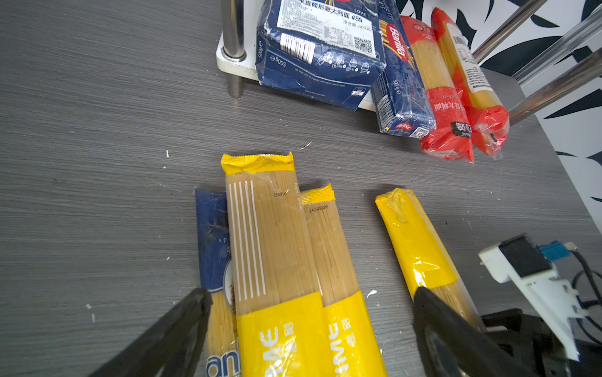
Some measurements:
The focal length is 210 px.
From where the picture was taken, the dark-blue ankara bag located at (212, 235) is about 0.221m away.
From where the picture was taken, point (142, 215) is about 0.234m away.
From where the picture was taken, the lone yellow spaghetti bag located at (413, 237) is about 0.287m away.
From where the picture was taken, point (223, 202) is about 0.238m away.
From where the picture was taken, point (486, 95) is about 0.321m away.
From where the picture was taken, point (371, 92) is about 0.321m away.
